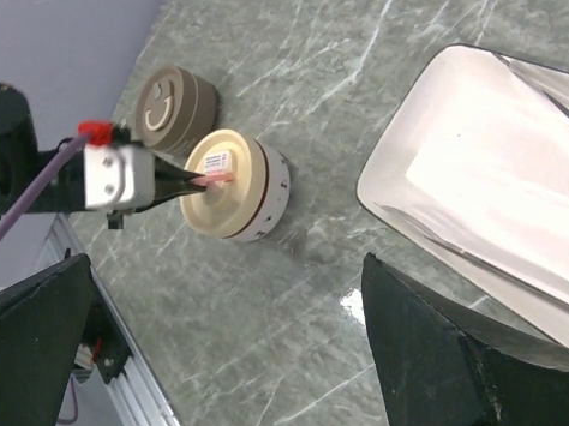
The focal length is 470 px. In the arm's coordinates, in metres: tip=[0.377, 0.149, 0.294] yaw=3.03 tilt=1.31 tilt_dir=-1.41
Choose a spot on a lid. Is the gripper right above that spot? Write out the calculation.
Lid: at (222, 210)
Where the gripper would land: (514, 320)
Gap right in the picture ≈ -0.234 m
Gap up in the picture ≈ 0.122 m
Picture right, in the arm's axes = (cos(yaw), sin(yaw)) = (cos(3.03), sin(3.03)) = (-0.994, 0.111)
Picture up, in the arm's axes = (-sin(yaw), cos(yaw)) = (-0.111, -0.994)
Move = gap right × picture right + gap up × picture up = -0.234 × (-0.994, 0.111) + 0.122 × (-0.111, -0.994) = (0.219, -0.147) m
Target = tip + move = (0.377, 0.149) + (0.219, -0.147) = (0.596, 0.002) m
Distance to move = √(0.219² + (-0.147)²) = 0.264 m
Lined up (within 0.02 m)? 0.264 ≥ 0.02, so no
